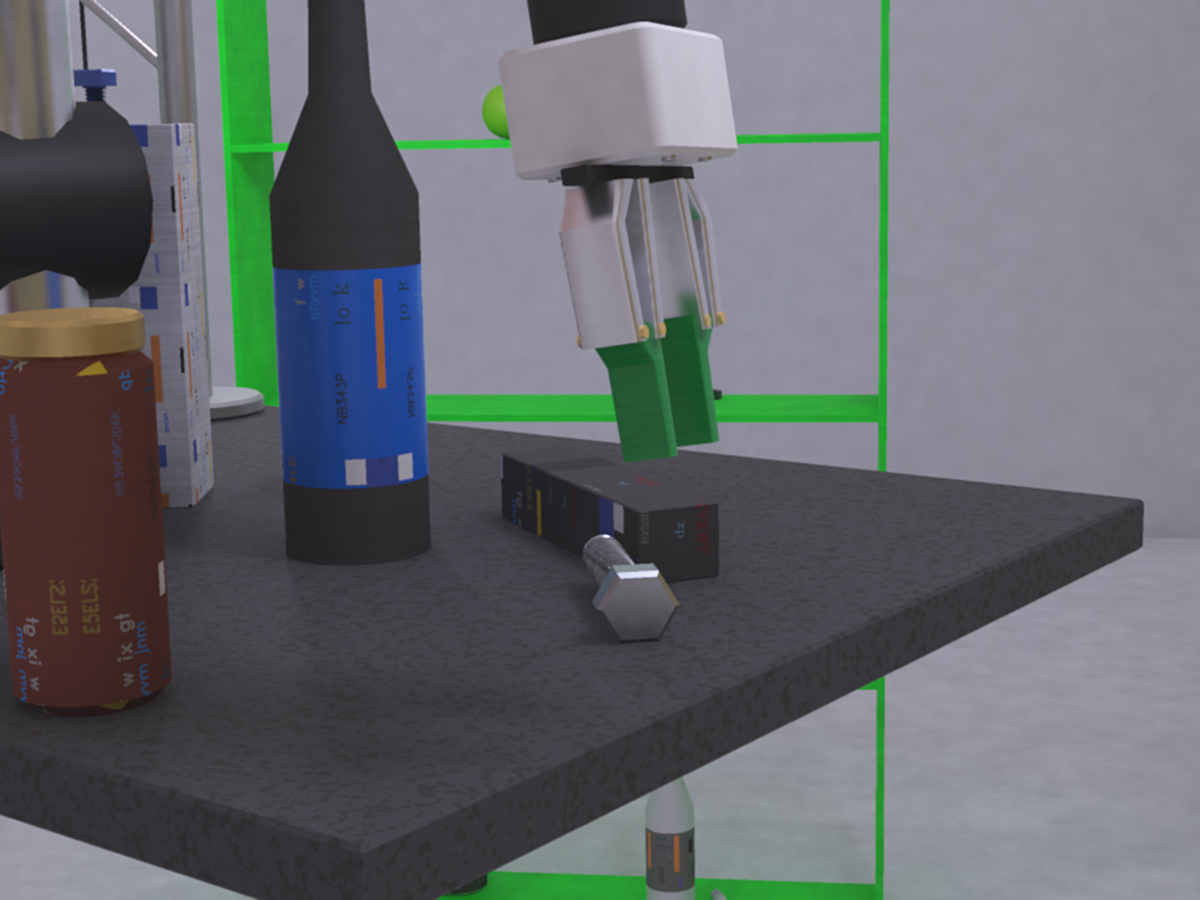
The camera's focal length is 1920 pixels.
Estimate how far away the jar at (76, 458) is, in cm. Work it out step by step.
Real size ~ 15.4 cm
Endpoints: (68, 308), (92, 715)
Size in the image = sqrt((92 - 68)**2 + (715 - 308)**2) = 408 px
Distance from the camera = focal length * real size / size in the image = 1920 * 15.4 / 408 = 72.5 cm
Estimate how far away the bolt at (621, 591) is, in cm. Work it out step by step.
Real size ~ 3.1 cm
Endpoints: (596, 607), (657, 569)
Size in the image = sqrt((657 - 596)**2 + (607 - 569)**2) = 72 px
Distance from the camera = focal length * real size / size in the image = 1920 * 3.1 / 72 = 82.7 cm
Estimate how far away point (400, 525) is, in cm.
98.4
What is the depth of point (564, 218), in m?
0.65
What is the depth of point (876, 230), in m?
4.37
